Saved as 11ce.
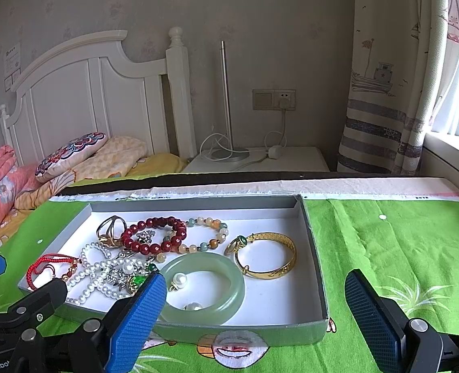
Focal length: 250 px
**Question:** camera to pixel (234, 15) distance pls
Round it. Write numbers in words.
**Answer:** Eighty-three centimetres.

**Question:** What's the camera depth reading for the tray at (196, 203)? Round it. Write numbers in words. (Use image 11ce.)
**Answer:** Thirty centimetres.

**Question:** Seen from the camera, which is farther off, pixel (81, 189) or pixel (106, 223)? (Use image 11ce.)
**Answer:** Pixel (81, 189).

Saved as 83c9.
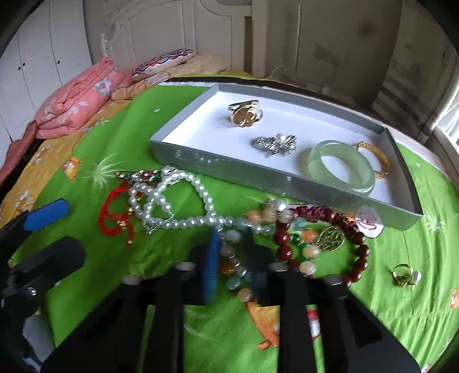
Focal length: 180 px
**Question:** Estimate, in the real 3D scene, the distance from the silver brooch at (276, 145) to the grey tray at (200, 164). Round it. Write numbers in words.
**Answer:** Eight centimetres.

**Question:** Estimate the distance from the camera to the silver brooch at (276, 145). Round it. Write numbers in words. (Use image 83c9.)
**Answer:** Eighteen centimetres.

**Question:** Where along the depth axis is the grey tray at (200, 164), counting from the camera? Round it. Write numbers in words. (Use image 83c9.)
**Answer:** Fifteen centimetres.

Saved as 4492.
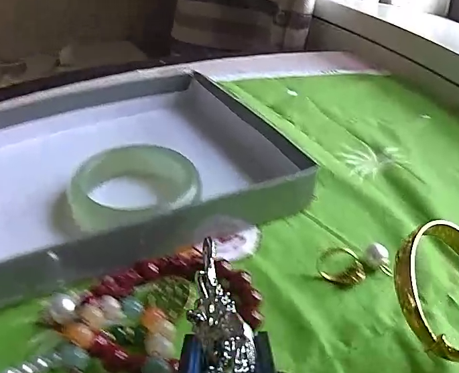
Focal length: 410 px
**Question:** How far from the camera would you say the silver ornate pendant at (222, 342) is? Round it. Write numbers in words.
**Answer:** Eleven centimetres.

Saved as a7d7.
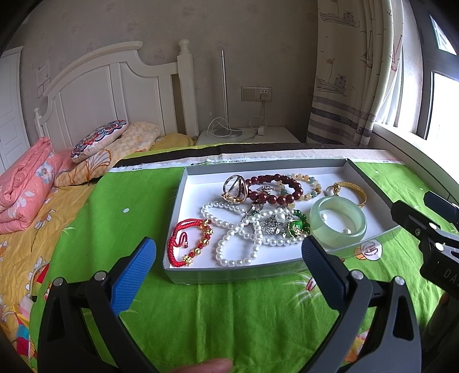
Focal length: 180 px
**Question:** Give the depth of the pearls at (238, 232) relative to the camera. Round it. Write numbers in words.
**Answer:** Nineteen centimetres.

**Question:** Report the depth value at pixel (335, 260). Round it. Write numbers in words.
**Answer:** Seven centimetres.

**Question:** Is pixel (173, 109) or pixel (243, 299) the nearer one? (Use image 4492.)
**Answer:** Pixel (243, 299).

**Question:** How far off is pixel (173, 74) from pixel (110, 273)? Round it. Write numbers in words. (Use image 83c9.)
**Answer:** Eighty-three centimetres.

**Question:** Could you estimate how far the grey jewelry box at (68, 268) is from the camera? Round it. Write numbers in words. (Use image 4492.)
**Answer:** Eighteen centimetres.

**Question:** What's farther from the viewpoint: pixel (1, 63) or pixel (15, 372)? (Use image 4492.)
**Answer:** Pixel (1, 63).

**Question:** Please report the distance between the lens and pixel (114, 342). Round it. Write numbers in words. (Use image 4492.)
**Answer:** Fifteen centimetres.

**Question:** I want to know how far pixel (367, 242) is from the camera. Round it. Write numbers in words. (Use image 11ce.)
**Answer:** Twenty-three centimetres.

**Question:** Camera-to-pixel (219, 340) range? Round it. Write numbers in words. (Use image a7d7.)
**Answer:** Ten centimetres.

